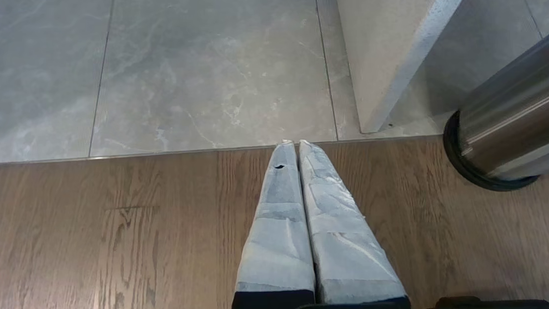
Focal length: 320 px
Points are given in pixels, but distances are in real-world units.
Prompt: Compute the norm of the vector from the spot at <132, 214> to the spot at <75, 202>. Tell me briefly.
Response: 5.6 in

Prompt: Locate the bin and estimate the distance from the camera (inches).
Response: <520, 118>, 23.5 in

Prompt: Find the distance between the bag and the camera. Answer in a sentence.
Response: I can't find the bag in this picture.

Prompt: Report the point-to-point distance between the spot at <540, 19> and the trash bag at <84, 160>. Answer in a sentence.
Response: I don't see any trash bag in this image.

